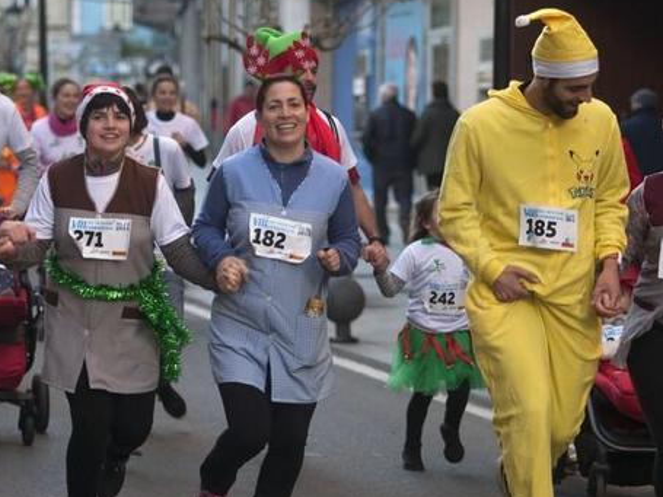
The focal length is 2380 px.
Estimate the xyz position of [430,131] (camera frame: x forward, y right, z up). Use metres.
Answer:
(25.28, 1.05, 1.24)

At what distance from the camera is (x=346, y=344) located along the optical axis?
16675 millimetres

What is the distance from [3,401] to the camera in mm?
11507

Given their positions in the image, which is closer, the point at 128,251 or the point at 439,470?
the point at 128,251

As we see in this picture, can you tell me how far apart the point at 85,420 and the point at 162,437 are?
136 inches

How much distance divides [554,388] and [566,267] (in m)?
0.41

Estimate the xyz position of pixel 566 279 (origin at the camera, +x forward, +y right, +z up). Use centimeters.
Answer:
(802, 79, -10)

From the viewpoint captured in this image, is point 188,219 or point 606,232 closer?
point 606,232

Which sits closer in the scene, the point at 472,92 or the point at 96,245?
the point at 96,245

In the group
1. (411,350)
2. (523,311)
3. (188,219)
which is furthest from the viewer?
(188,219)

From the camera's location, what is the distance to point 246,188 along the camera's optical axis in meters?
8.17

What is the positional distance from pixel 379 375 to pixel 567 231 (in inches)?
271

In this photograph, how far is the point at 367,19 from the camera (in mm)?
37757

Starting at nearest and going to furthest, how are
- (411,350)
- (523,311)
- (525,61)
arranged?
(523,311)
(411,350)
(525,61)

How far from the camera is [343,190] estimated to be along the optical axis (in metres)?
8.25

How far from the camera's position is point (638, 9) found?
28917 mm

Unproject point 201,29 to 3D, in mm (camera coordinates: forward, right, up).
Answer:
(58839, -3214, 5417)

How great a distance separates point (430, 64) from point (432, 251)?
23061 mm

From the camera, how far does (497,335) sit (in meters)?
7.98

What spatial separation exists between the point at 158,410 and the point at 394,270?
2.67 meters

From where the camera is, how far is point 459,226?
8044 millimetres

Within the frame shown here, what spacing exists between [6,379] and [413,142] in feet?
46.8

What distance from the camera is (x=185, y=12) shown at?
67266 mm
